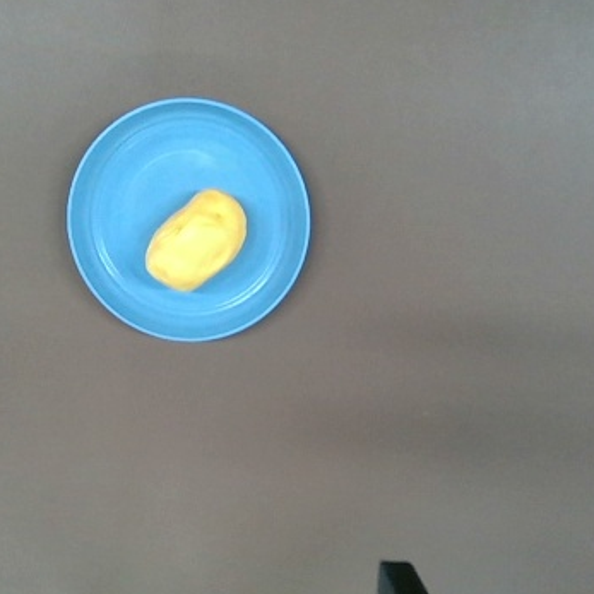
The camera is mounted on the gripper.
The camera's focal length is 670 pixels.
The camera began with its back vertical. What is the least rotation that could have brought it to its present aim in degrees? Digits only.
76

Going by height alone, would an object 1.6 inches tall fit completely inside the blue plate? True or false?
false

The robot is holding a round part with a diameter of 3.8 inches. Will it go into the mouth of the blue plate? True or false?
true

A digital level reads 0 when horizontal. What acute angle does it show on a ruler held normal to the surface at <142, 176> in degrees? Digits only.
86

